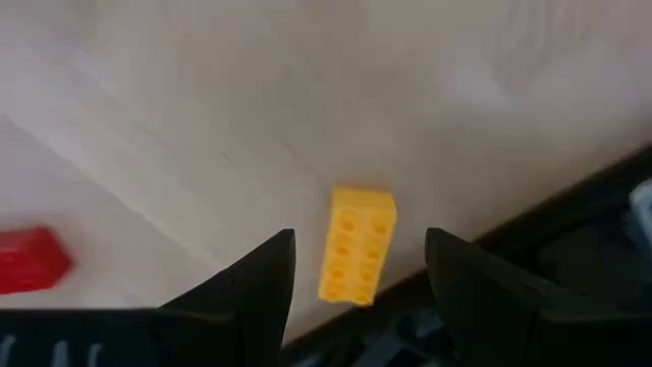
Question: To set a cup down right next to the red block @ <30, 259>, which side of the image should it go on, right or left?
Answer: left

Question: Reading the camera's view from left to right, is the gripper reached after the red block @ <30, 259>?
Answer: yes

